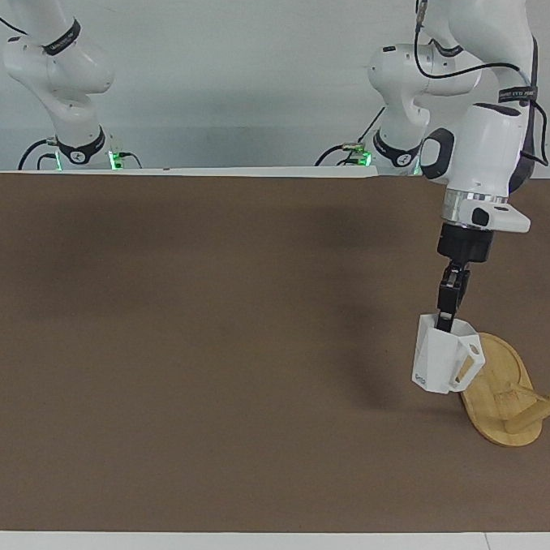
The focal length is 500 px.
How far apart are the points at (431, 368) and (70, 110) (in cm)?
97.2
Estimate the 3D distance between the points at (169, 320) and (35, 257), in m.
0.340
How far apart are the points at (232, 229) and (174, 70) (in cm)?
82.5
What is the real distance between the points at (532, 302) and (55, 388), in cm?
97.2
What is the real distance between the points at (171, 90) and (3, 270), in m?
0.976
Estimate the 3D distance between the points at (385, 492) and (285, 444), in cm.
17.7
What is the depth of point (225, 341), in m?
0.977
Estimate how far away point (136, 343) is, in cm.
96.9
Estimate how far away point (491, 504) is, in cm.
80.9
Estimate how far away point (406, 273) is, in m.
1.074
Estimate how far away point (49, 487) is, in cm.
81.3
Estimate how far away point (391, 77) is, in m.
1.104
